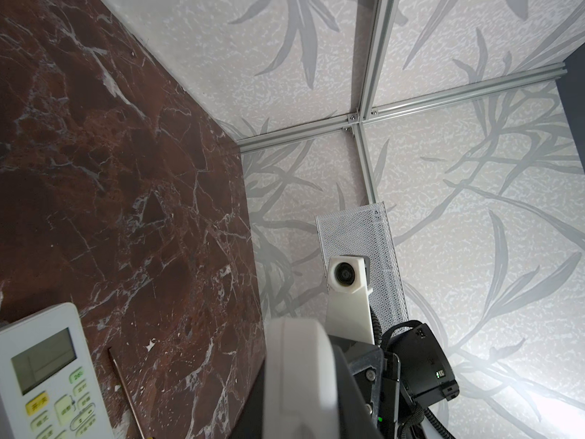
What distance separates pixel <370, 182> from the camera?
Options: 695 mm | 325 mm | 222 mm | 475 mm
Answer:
695 mm
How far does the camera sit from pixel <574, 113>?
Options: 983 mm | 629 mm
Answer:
629 mm
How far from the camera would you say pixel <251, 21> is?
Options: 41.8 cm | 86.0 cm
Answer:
41.8 cm
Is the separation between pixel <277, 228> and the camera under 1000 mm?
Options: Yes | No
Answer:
Yes
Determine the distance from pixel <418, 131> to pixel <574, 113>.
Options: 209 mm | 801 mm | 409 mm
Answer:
409 mm
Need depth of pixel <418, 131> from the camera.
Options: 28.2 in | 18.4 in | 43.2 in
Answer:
28.2 in
